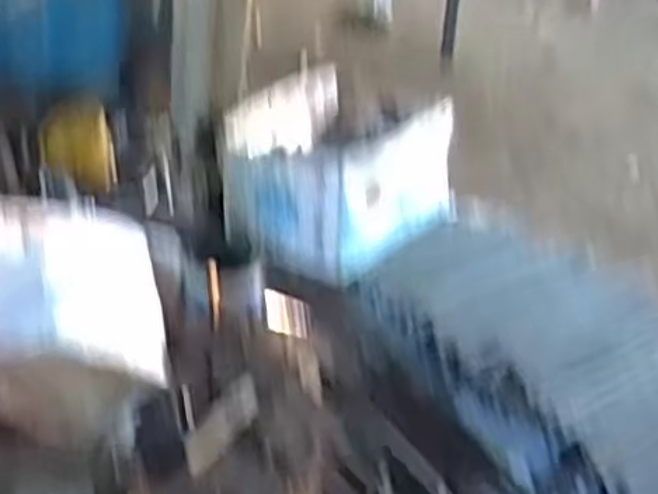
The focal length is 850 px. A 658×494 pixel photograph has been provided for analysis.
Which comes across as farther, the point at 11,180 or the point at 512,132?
the point at 512,132

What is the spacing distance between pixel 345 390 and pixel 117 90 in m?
0.70

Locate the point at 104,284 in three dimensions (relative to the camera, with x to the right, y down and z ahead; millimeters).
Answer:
(-279, 46, 1035)

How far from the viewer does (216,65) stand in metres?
1.28

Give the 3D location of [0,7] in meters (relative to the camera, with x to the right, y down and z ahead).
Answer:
(-0.514, -0.375, 1.280)

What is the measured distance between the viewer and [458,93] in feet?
6.82

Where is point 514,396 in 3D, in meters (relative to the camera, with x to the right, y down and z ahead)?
(0.231, 0.187, 1.097)

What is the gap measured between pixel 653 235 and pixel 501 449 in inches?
27.04

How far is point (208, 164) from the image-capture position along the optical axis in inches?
52.95

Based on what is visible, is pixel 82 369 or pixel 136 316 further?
pixel 136 316

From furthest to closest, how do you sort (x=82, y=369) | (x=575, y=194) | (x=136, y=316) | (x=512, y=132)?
1. (x=512, y=132)
2. (x=575, y=194)
3. (x=136, y=316)
4. (x=82, y=369)

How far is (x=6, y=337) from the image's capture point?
88.6cm

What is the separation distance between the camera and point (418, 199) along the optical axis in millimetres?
1392

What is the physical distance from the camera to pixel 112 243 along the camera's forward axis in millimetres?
1091

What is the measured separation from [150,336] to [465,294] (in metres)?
0.45

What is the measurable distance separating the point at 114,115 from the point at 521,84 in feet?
3.74

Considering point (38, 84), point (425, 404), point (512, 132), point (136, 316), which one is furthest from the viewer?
point (512, 132)

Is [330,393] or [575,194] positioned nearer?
[330,393]

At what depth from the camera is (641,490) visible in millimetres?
990

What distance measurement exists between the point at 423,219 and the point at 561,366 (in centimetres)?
41.3

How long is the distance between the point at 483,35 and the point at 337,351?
1.37 meters

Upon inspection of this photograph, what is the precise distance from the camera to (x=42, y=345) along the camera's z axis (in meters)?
0.87

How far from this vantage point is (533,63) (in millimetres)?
2137
